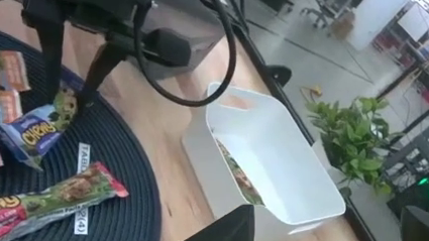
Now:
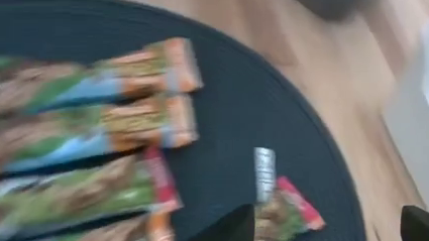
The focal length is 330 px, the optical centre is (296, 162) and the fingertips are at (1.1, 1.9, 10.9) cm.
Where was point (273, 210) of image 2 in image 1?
[88, 175]
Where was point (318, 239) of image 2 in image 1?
[122, 205]
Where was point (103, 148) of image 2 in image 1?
out of view
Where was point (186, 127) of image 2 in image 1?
[13, 112]
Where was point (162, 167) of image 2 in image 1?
out of view
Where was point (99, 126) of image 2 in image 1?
out of view
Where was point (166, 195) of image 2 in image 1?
out of view
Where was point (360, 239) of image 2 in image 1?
[156, 211]
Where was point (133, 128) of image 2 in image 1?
out of view
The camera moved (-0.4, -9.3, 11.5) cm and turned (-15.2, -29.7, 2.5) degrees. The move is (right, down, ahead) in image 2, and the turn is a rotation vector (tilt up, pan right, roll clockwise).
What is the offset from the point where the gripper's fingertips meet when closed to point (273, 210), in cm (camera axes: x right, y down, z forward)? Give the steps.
In image 1: (88, 175)
Lens distortion: small
Corrected for the turn = (88, 175) rotated by (15.2, 29.7, -2.5) degrees = (279, 94)
Shift in y = 94 - 210 = -116 px
Pixels from centre = 94 - 162 = -68 px
Depth = (focal length · move down - pixels from centre · move ahead) / shift = (330 · (-9.3) - (-68) · 11.5) / (-116) = (-3069 - (-782)) / (-116) = -2287 / (-116) = 19.7 cm
Right of the camera = (x - centre x) · depth / focal length = (273 - 296) · 19.7 / 330 = -1.4 cm
Down from the camera = (y - centre y) · depth / focal length = (210 - 162) · 19.7 / 330 = 2.9 cm
Offset = (right, down, depth) - fingertips = (-1.4, 2.9, 19.7) - (1.1, 1.9, 10.9) = (-2.5, 1.0, 8.8) cm
Between the fingers? no
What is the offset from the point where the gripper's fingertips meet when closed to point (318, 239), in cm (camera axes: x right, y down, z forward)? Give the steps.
In image 1: (122, 205)
Lens distortion: small
Corrected for the turn = (122, 205) rotated by (15.2, 29.7, -2.5) degrees = (308, 118)
Shift in y = 118 - 239 = -121 px
Pixels from centre = 118 - 162 = -44 px
Depth = (focal length · move down - pixels from centre · move ahead) / shift = (330 · (-9.3) - (-44) · 11.5) / (-121) = (-3069 - (-506)) / (-121) = -2563 / (-121) = 21.2 cm
Right of the camera = (x - centre x) · depth / focal length = (318 - 296) · 21.2 / 330 = 1.4 cm
Down from the camera = (y - centre y) · depth / focal length = (239 - 162) · 21.2 / 330 = 4.9 cm
Offset = (right, down, depth) - fingertips = (1.4, 4.9, 21.2) - (1.1, 1.9, 10.9) = (0.3, 3.0, 10.3) cm
Between the fingers? no
